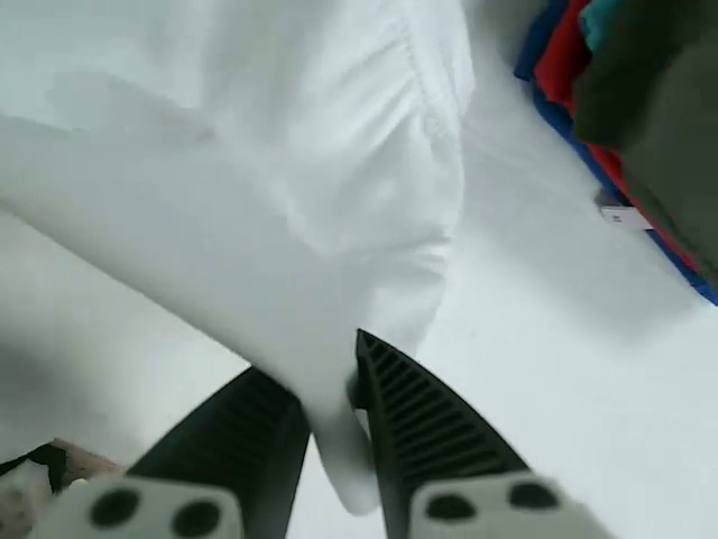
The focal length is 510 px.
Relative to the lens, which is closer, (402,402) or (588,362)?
(402,402)

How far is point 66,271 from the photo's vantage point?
8.00 inches

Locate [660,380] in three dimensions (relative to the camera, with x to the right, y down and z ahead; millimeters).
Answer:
(151, 57, 251)

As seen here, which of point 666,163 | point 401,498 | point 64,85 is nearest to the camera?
point 401,498

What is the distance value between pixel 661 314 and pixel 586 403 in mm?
55

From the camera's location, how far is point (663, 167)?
140 mm

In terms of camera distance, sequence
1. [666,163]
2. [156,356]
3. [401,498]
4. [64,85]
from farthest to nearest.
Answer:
[156,356] > [64,85] > [666,163] > [401,498]

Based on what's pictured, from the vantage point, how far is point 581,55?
175 millimetres

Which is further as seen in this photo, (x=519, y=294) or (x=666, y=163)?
(x=519, y=294)

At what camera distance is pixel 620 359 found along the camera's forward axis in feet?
0.80

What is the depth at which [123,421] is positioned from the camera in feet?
0.73

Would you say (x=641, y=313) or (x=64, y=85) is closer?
(x=64, y=85)

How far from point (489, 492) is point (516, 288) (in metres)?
0.16

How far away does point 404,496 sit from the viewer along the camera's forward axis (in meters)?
0.08

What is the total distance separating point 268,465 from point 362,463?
0.04 meters

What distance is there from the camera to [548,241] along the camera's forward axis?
22.5 centimetres

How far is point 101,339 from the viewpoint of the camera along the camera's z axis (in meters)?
0.21

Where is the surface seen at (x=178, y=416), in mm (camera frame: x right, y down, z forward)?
(-77, 67, 225)

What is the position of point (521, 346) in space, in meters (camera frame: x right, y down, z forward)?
(0.078, 0.039, 0.237)

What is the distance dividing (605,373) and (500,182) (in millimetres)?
109

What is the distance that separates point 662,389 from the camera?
0.25m

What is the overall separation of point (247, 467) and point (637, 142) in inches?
4.95
